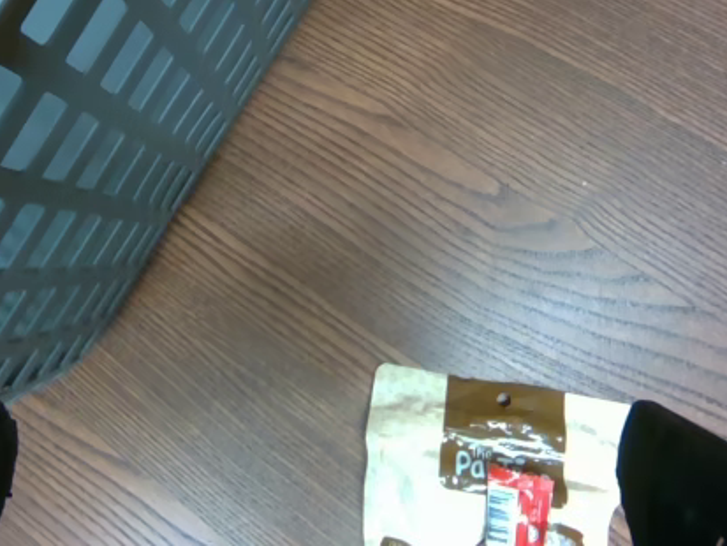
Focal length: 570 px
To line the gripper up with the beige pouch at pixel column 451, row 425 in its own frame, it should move 3 inches right and 7 inches down.
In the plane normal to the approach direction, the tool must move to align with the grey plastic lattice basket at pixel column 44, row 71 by 3 inches left and 2 inches up.
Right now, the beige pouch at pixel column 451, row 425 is 11 inches from the gripper tips.
